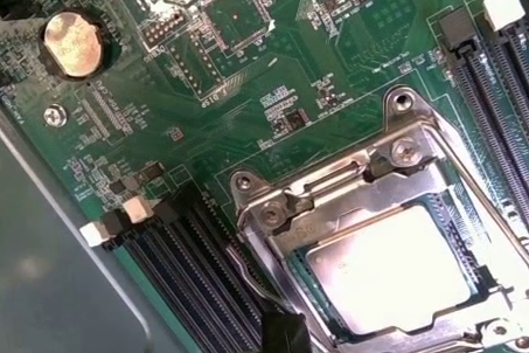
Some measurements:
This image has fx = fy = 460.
width across the cpu at column 395, row 271 - 4 cm.
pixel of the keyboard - Not in frame.
pixel of the motherboard - column 168, row 75
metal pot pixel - Can't see any metal pot.
